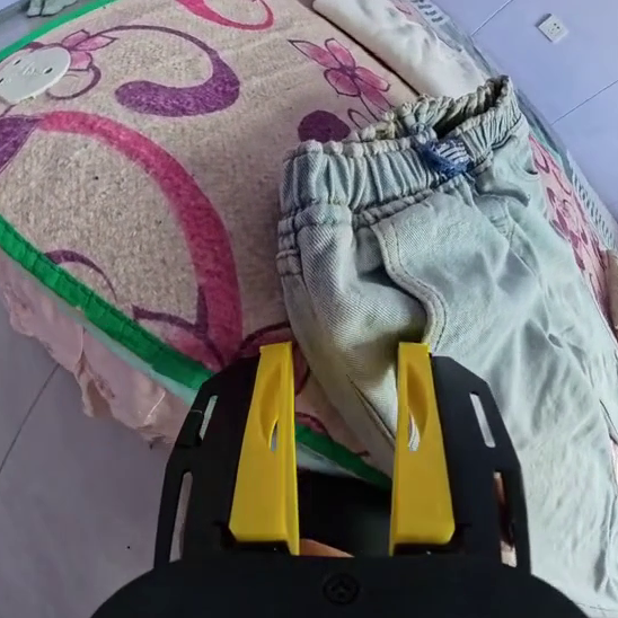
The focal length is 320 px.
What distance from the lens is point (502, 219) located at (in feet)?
0.996

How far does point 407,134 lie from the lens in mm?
237

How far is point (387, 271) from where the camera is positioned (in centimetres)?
19.7

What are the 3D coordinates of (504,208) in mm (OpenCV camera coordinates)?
(208, -115, 294)

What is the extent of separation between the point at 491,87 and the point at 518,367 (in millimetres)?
334

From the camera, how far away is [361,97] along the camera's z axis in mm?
353

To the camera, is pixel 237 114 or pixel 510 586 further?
pixel 237 114

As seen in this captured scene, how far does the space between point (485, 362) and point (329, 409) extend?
147mm

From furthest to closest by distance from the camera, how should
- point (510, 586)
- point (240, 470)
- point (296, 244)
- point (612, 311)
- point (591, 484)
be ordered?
1. point (612, 311)
2. point (591, 484)
3. point (296, 244)
4. point (240, 470)
5. point (510, 586)

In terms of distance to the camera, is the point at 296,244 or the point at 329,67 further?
the point at 329,67

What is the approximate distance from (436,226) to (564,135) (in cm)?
190.6

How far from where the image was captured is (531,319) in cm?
29.8

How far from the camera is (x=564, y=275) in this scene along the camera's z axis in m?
0.476

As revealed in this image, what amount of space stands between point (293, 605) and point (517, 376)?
31.8 centimetres

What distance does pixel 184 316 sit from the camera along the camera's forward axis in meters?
0.188

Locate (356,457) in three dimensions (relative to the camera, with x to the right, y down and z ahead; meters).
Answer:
(0.037, 0.120, 0.237)

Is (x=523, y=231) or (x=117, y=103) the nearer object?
(x=117, y=103)

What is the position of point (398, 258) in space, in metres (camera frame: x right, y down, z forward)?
(0.057, -0.033, 0.196)

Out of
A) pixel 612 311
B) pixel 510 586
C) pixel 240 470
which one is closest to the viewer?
pixel 510 586

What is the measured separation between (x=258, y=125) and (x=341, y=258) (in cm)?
16.4

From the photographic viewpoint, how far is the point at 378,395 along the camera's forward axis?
0.593 feet

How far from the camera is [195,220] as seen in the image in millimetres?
198

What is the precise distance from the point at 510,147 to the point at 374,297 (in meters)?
0.337
